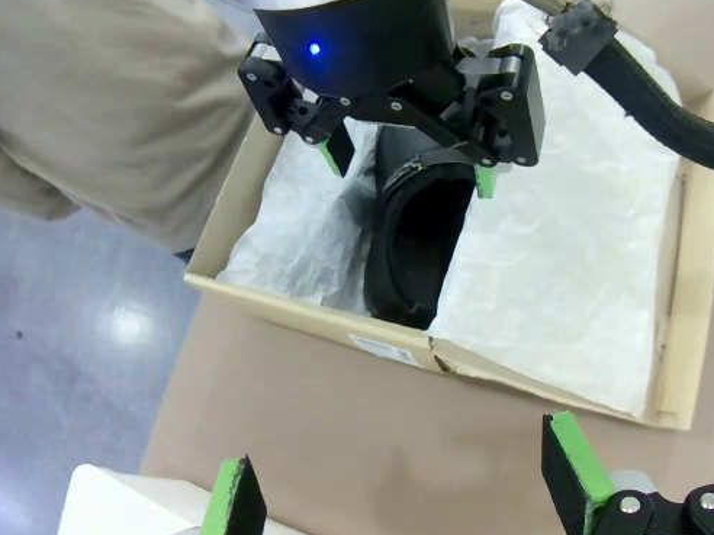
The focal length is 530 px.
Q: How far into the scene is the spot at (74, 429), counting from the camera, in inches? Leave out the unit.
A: 68.4
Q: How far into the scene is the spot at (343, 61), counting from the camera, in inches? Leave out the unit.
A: 7.3
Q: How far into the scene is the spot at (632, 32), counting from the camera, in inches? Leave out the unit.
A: 20.2
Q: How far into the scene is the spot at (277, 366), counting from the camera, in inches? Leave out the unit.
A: 19.7
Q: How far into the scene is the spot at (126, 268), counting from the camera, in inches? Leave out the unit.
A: 74.0
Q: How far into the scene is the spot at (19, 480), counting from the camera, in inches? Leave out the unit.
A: 69.2
